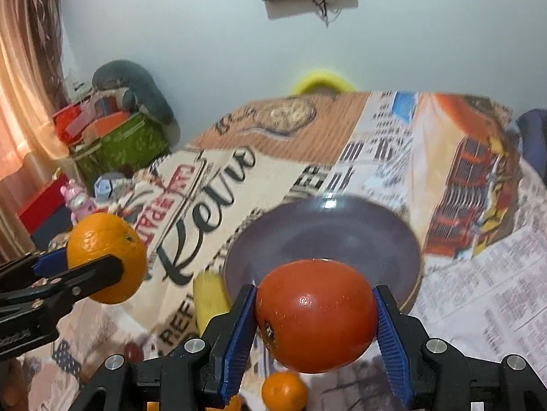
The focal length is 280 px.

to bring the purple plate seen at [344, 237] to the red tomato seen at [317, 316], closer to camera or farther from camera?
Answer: Closer
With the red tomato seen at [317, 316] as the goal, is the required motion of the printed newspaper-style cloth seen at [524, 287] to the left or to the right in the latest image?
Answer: Left
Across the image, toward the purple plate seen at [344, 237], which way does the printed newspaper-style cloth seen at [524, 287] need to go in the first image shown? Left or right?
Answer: Left
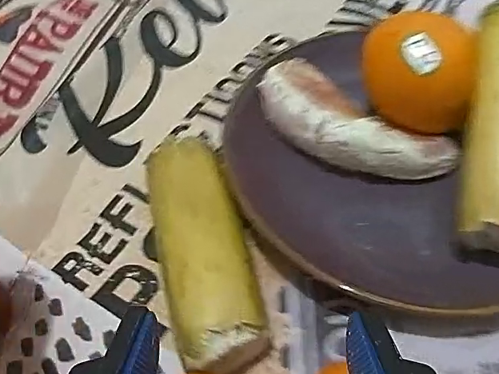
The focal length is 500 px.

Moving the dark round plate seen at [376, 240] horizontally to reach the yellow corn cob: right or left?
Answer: Left
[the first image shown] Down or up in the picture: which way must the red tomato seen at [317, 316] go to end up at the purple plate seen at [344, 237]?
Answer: Up
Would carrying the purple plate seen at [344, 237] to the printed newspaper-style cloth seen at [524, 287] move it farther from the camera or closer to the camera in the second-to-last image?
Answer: Closer
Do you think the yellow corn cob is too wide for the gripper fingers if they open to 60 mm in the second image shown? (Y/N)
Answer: N
